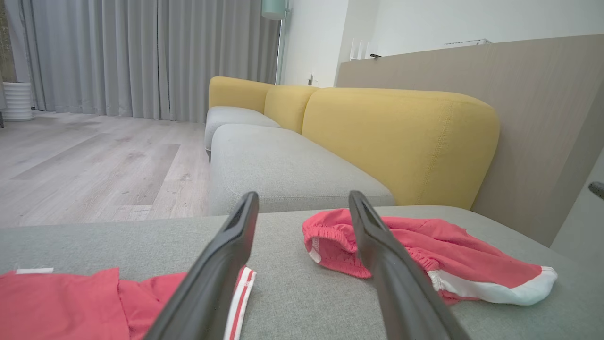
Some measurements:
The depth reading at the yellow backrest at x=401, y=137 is 80.0 cm.
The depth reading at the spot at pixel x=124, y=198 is 108.4 cm.
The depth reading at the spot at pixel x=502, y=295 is 25.8 cm.
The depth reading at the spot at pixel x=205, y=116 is 328.2 cm.
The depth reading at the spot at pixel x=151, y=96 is 296.7 cm.
